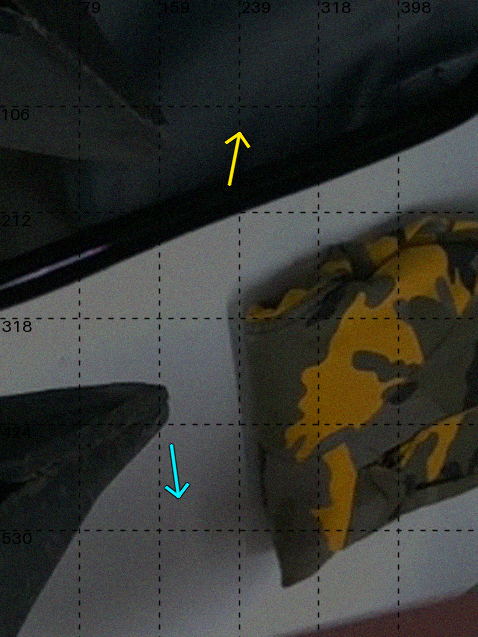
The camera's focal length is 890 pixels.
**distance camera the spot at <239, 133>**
43.1 cm

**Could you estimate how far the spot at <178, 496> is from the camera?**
64.8 cm

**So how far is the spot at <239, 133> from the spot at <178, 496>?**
31.1 cm

